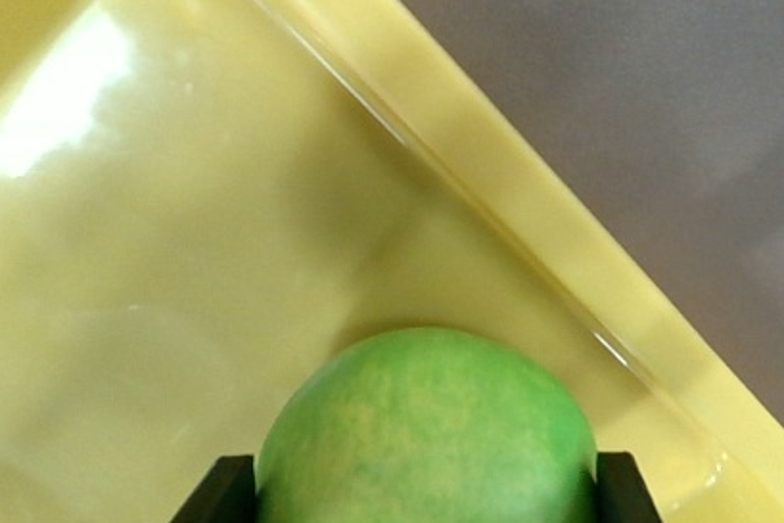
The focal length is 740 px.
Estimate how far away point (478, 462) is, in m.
0.139
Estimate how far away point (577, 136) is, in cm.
17.4
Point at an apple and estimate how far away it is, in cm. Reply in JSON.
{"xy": [428, 522], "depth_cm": 13.3}
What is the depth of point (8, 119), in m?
0.156
